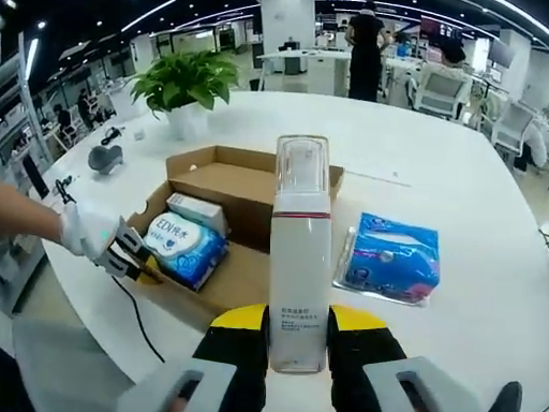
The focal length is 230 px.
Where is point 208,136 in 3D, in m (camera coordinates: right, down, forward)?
(-0.225, -0.232, 0.717)

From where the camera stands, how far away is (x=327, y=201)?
0.101 metres

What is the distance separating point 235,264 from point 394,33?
5852 mm

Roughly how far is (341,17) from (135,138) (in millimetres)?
6035

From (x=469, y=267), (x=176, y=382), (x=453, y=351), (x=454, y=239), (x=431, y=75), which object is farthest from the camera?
(x=431, y=75)

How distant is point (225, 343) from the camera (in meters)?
0.072

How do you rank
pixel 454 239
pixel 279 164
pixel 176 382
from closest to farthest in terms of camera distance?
pixel 176 382
pixel 279 164
pixel 454 239

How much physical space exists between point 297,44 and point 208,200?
543.4 cm

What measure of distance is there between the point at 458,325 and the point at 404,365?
0.306 m

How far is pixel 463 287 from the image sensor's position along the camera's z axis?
0.837 feet

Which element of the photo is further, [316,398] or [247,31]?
[247,31]

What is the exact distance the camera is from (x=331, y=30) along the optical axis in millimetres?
4219

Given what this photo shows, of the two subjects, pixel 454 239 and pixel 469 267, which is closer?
pixel 469 267

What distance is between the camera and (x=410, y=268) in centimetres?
24.6

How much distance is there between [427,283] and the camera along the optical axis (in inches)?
9.29

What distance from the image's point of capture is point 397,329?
9.36 inches

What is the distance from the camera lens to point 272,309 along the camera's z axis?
9.4 centimetres

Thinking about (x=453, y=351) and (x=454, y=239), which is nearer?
(x=453, y=351)

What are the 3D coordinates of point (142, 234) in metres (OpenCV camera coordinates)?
(-0.229, 0.048, 0.340)

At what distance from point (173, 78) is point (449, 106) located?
2.447 m

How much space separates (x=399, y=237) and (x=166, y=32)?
280.39 inches

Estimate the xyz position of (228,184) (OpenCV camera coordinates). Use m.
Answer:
(-0.077, -0.037, 0.377)

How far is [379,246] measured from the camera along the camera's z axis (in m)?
0.270
